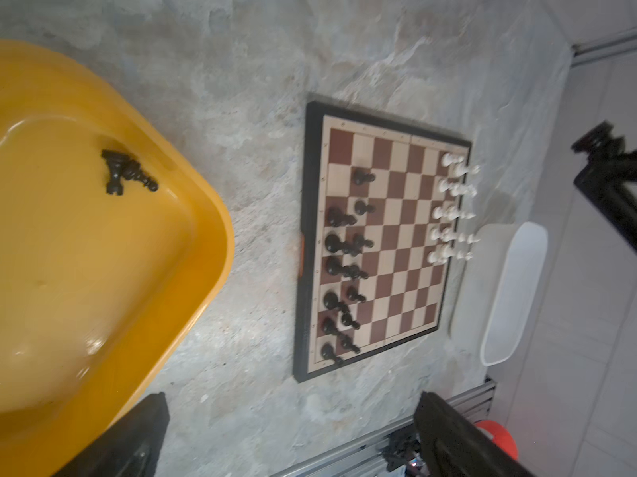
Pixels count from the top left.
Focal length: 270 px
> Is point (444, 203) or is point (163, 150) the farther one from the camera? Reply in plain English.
Point (444, 203), it's more distant.
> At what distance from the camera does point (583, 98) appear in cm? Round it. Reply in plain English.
About 66cm.
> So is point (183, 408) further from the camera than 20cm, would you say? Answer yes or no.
yes
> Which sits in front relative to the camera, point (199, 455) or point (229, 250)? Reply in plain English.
Point (229, 250) sits closer.
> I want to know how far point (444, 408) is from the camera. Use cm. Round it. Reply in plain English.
Looks like 8cm.
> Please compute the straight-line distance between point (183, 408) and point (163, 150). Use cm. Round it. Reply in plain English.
About 23cm, straight-line.
